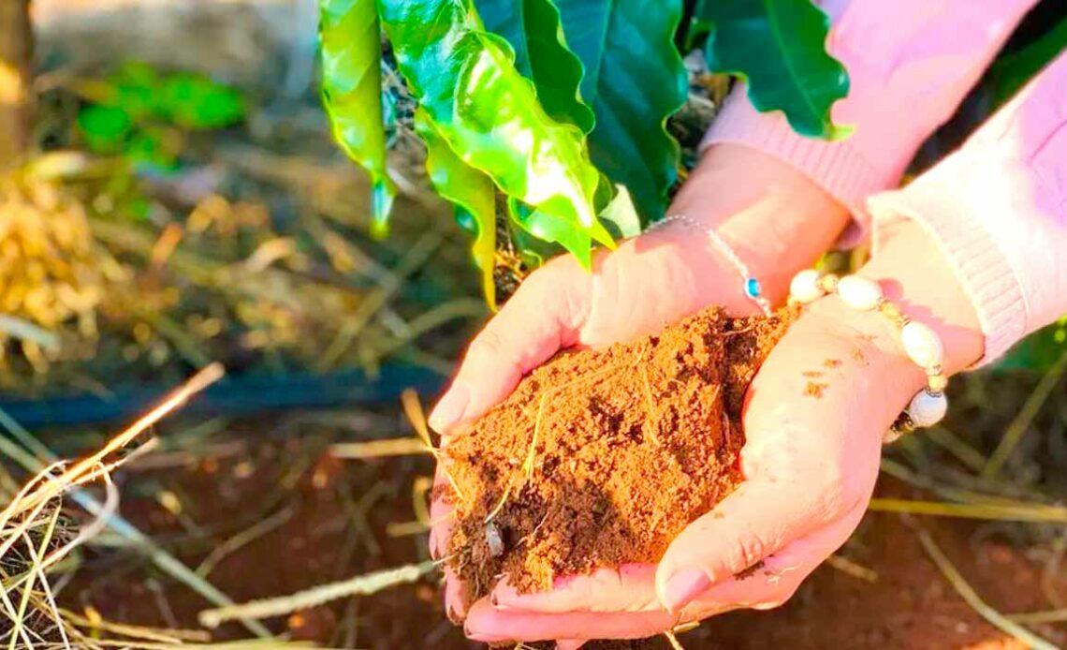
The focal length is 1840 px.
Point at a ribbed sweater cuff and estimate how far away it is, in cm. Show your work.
Location: (803, 155)
Opposite edges: (721, 112), (884, 189)
Apparent size = √((884 - 721)² + (189 - 112)²) = 180 px
Actual size ≈ 6.5 cm
Distance = focal length × actual size / apparent size = 1840 × 6.5 / 180 = 66.4 cm
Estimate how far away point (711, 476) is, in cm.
56.0
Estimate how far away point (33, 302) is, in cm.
84.6
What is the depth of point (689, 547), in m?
0.538
